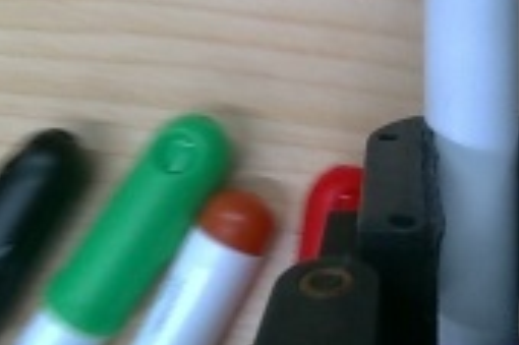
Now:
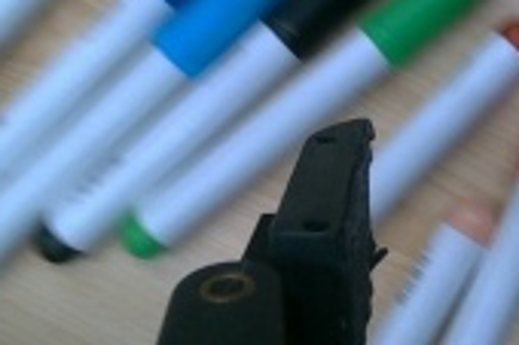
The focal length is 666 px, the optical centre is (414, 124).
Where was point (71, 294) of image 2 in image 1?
out of view
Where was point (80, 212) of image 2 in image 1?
out of view
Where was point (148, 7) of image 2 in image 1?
out of view
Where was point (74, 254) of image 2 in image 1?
out of view
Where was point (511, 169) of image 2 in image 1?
out of view
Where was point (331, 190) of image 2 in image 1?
on the gripper
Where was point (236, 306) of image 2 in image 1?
on the gripper
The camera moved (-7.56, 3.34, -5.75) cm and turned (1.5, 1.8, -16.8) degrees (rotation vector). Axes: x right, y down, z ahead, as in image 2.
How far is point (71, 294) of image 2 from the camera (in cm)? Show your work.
Same point in image 1: out of view, so can't triangulate
Depth ~ 19.3 cm
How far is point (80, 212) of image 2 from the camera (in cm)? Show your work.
Same point in image 1: out of view, so can't triangulate
Depth ~ 18.1 cm
